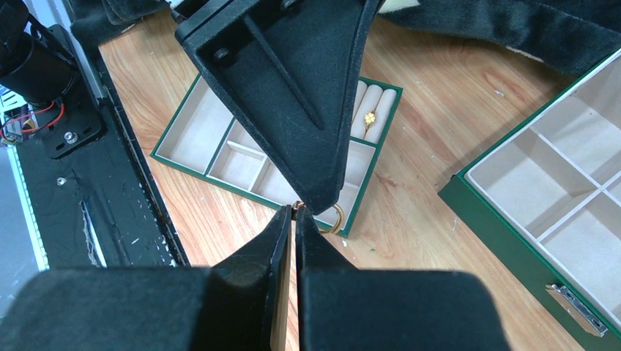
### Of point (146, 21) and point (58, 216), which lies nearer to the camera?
point (58, 216)

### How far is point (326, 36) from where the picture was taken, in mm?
117

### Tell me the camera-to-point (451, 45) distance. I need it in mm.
342

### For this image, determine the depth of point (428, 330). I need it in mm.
29

